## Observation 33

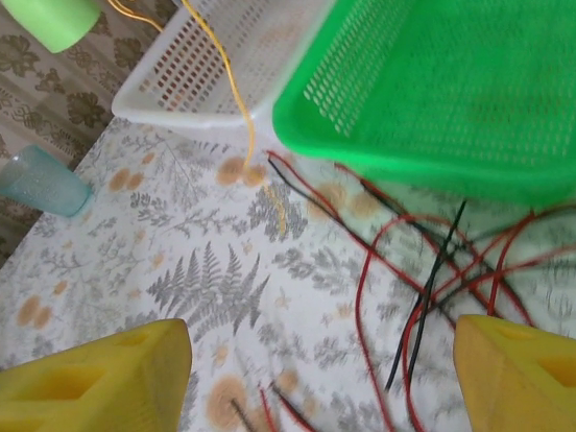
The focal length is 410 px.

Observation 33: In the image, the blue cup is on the left.
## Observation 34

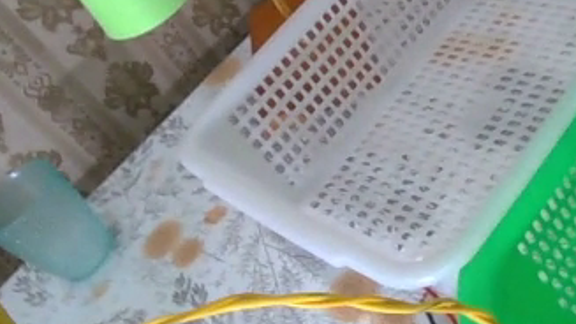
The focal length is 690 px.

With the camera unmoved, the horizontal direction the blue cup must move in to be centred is right.
